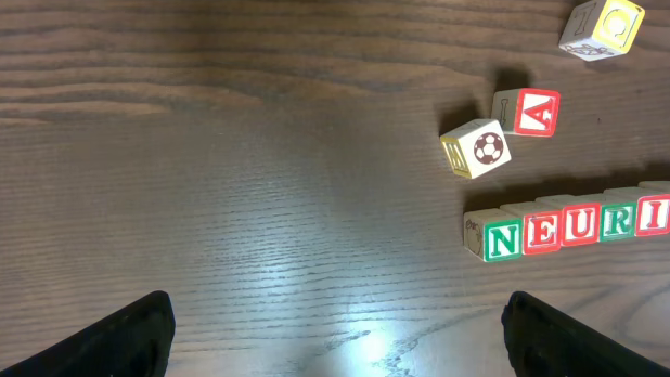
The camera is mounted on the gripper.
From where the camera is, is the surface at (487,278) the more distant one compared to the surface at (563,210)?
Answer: Yes
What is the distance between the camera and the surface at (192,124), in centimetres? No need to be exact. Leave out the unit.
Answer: 24
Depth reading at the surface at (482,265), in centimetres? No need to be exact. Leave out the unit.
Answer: 28
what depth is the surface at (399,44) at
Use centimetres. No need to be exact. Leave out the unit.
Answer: 24
